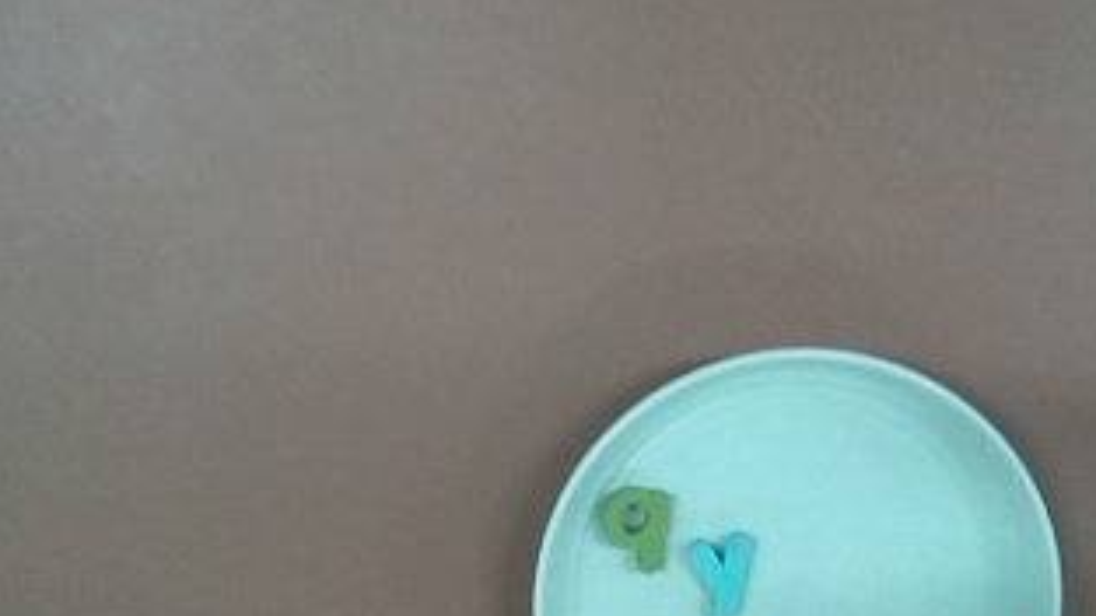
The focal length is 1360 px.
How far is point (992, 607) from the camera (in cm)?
52.3
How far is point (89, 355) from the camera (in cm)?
52.4
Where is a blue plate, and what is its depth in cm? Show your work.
Pixel: (905, 593)
Endpoints: (533, 602), (1059, 602)
Apparent span = 1059 - 533 = 526 px
True span ≈ 19.7 cm
Depth = focal length · true span / apparent span = 1360 · 19.7 / 526 = 50.9 cm
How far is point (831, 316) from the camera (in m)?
0.515
